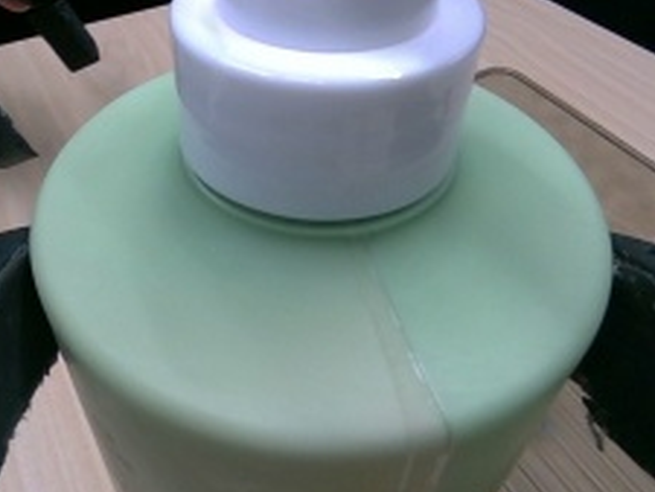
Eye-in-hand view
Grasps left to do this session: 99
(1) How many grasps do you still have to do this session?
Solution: I have 99 grasps left to do this session.
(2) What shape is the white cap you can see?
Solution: Round, like a cylinder
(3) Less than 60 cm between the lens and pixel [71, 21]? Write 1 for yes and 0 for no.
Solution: 1
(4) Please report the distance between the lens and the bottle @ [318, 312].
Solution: The estimated depth of the bottle @ [318, 312] from the camera is 6.4 cm.
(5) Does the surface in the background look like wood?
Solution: Yes, the surface has a light wood-grain look.
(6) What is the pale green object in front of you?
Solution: A bottle
